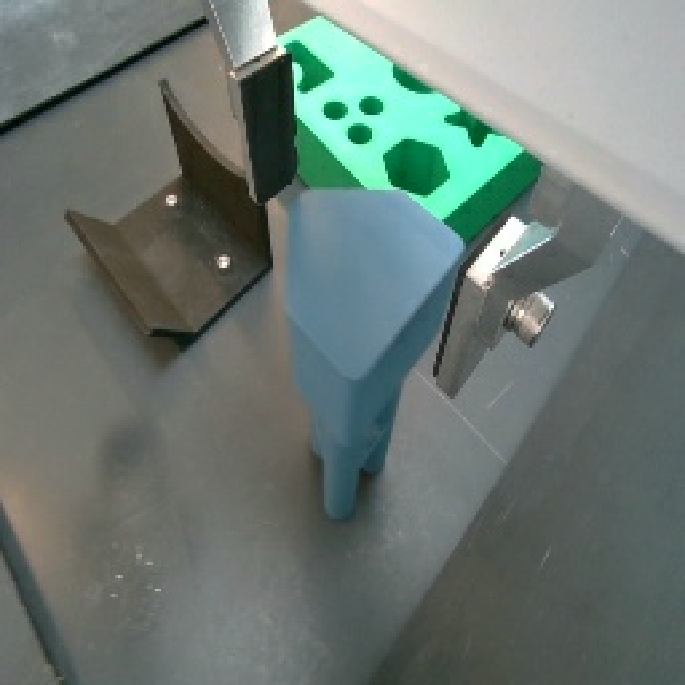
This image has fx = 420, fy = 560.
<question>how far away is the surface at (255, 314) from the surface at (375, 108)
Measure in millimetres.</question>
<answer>176 mm.</answer>
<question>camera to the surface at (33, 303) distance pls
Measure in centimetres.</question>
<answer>32.6 cm.</answer>
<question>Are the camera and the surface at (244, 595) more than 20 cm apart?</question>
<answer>Yes.</answer>
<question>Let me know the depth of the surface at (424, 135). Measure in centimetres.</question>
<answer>34.2 cm.</answer>
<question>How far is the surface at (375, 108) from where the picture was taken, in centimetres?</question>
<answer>36.9 cm.</answer>
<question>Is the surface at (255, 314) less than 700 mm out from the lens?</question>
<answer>Yes.</answer>
